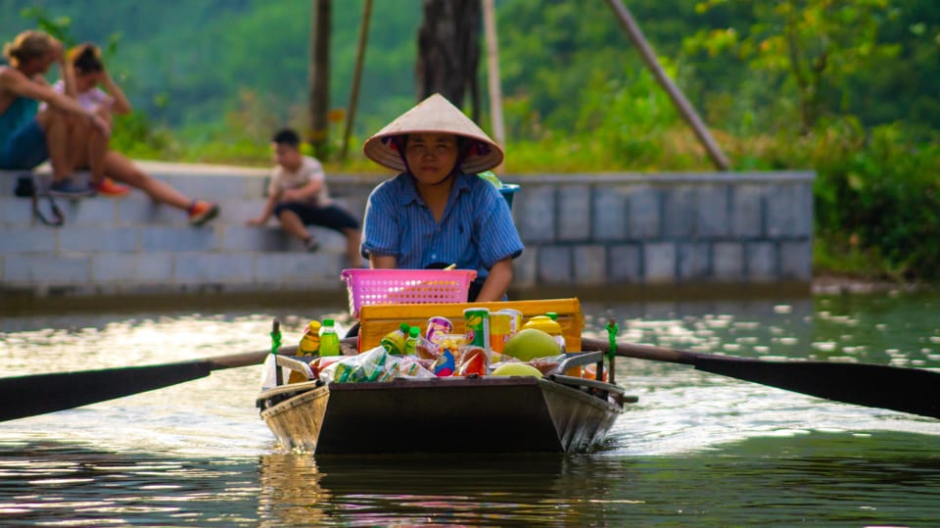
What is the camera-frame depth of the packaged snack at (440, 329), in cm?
1390.6
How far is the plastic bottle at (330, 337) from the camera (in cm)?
1466.4
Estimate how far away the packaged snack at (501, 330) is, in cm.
1398.4
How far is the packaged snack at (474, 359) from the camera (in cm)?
1345.3
